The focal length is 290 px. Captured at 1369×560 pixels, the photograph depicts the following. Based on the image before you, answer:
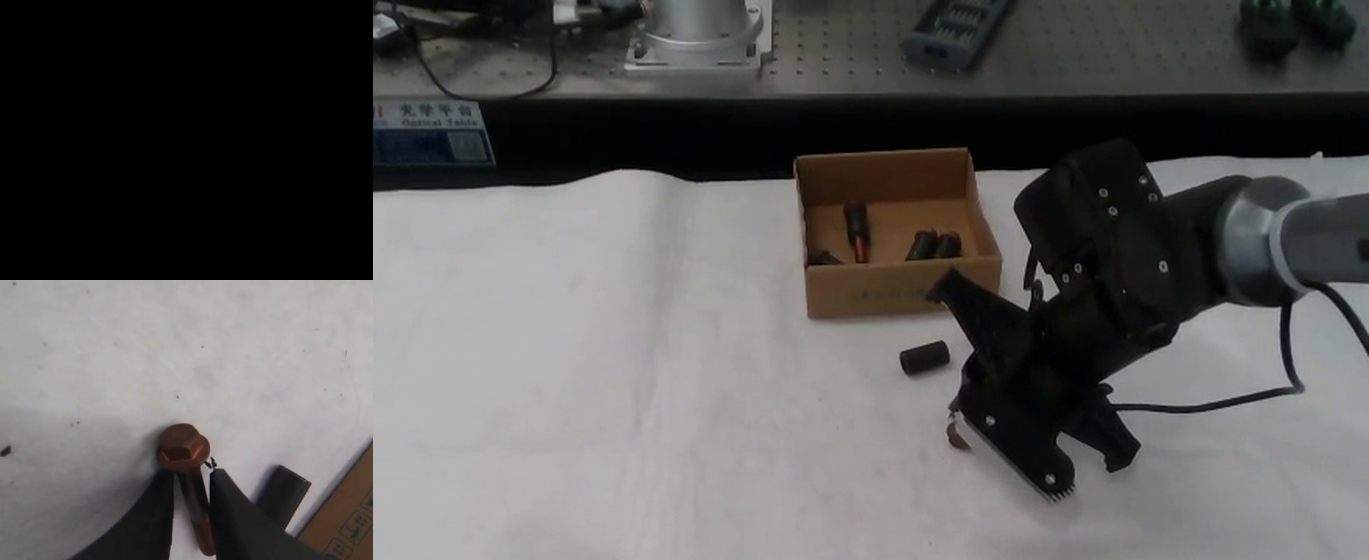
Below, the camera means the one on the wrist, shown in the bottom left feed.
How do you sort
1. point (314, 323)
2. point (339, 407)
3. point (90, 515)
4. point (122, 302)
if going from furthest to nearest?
1. point (339, 407)
2. point (314, 323)
3. point (90, 515)
4. point (122, 302)

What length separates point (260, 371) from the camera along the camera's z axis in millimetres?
135

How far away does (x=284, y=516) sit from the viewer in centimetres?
14.8

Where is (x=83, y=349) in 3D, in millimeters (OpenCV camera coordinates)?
(-35, -19, 94)

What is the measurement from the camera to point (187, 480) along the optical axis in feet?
0.365

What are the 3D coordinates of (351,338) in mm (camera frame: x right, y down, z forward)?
(89, -38, 158)

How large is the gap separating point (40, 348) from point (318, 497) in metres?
0.191

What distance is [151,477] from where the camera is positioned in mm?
124

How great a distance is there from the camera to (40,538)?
4.29 inches

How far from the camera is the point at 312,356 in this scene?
0.148 m

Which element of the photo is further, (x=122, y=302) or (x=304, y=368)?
(x=304, y=368)

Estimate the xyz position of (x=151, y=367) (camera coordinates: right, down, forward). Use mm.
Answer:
(-14, -15, 107)

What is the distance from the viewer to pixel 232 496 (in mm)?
97

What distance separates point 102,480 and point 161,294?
2.89 inches

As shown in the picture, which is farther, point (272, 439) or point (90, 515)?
point (272, 439)

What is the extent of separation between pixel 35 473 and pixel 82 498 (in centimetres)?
2.1

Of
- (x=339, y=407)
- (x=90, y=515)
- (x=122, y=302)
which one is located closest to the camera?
(x=122, y=302)

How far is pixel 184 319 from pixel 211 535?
3.76 inches

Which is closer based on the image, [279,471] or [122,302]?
[122,302]

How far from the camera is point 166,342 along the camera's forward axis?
107 millimetres

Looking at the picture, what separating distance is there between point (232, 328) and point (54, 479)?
0.090 meters

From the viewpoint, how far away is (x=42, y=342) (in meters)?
0.088
